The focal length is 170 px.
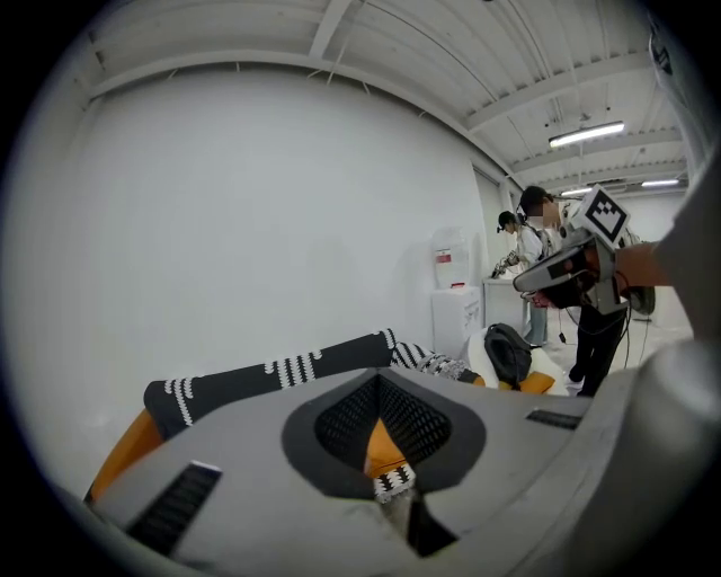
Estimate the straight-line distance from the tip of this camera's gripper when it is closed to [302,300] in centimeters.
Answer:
85.5

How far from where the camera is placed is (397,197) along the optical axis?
1.203 m

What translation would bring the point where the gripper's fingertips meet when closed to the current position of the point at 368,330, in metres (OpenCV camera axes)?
(0.002, 0.244, 0.965)

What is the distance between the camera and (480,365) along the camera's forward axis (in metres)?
0.851

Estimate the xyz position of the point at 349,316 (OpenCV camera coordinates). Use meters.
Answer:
(-0.107, 0.190, 1.015)

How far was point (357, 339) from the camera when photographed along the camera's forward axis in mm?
1000

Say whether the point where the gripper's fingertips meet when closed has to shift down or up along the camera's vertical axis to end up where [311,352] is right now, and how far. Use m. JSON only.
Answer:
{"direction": "down", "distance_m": 0.325}

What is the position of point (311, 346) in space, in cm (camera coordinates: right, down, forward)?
(-31.5, 34.8, 89.9)

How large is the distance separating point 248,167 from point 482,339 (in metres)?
1.804

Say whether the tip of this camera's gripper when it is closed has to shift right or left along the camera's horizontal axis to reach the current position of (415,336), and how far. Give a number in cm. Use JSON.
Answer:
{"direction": "right", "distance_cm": 36.2}

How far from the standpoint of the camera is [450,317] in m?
1.164

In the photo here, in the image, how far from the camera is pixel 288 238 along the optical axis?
2.794 ft

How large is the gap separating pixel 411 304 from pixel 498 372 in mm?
736

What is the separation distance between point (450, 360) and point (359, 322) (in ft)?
1.830

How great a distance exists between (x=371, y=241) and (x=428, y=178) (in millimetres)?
949

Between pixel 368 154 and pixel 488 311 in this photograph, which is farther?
pixel 488 311

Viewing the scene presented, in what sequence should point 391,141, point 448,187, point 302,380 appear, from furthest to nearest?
point 448,187
point 391,141
point 302,380

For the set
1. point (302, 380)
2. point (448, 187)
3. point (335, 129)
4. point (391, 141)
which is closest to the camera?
point (302, 380)

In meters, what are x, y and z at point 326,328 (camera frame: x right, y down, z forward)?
(-0.237, 0.251, 0.942)

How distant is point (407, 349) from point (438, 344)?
1.601 feet

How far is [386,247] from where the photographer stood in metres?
1.149

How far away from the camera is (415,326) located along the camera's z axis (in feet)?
4.152

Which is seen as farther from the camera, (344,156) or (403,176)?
(403,176)

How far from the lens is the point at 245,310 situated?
2.437ft

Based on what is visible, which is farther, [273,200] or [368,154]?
[368,154]

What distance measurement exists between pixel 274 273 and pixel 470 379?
1057 millimetres

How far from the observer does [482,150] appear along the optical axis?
72.05 inches
